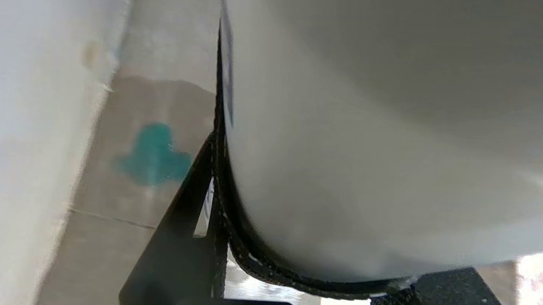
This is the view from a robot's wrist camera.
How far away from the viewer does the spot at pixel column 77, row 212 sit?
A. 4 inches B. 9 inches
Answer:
B
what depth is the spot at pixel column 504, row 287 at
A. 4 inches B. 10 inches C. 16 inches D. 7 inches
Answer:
B
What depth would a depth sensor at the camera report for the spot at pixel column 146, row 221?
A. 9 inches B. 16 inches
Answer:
A
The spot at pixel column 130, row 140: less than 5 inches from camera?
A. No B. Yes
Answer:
A
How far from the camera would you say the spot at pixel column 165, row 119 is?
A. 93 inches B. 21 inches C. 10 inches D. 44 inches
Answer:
C
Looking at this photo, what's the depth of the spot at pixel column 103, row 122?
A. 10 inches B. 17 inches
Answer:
A
